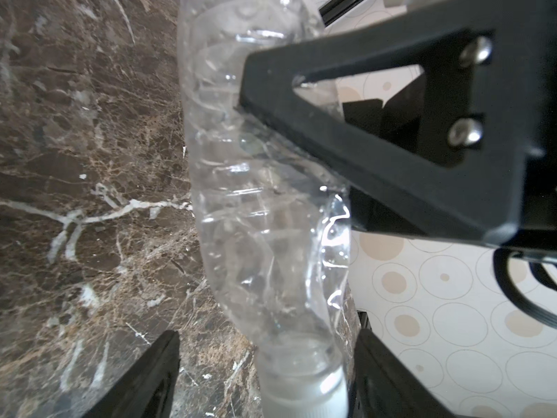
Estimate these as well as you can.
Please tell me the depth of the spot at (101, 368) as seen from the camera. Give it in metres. 0.140 m
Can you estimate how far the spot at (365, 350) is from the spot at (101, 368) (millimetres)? 159 mm
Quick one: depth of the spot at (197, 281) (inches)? 8.5 in
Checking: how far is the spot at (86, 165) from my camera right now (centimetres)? 16.0 cm
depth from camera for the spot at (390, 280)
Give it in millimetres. 635 mm
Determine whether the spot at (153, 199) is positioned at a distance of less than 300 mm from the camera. yep
